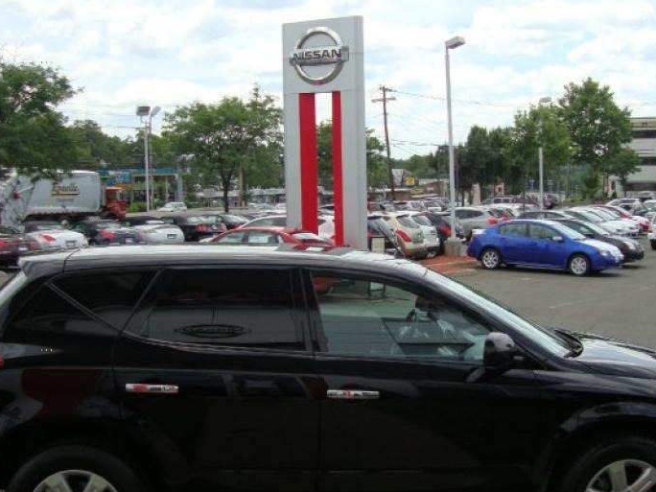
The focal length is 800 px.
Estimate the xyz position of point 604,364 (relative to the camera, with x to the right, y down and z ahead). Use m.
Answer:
(1.48, 0.64, 4.29)

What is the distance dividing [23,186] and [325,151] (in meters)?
28.8

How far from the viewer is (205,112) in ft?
145

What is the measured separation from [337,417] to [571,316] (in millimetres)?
10548

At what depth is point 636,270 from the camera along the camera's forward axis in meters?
23.0

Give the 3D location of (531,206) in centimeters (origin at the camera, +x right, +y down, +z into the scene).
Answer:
(1496, -289, 5881)

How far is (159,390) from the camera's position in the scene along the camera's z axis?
3.94 metres

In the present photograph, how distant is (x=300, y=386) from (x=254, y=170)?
138 ft

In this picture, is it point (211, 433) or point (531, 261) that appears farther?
point (531, 261)

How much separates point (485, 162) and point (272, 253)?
254ft

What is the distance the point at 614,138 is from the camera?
57.2 metres

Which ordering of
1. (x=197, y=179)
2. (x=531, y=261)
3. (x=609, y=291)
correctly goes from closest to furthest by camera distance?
(x=609, y=291) < (x=531, y=261) < (x=197, y=179)

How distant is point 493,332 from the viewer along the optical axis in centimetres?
418

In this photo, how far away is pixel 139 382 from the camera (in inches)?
155

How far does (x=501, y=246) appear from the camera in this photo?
22.7 meters

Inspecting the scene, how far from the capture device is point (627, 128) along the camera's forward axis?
2251 inches

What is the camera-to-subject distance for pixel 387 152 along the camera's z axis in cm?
6031

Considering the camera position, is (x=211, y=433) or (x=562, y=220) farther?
(x=562, y=220)

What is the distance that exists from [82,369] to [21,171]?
88.5 feet

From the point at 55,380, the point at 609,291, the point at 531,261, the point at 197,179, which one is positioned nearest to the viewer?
the point at 55,380

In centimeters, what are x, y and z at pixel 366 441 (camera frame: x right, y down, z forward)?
(19, 97, 399)

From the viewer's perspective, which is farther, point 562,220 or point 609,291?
point 562,220

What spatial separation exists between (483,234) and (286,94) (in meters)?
7.23
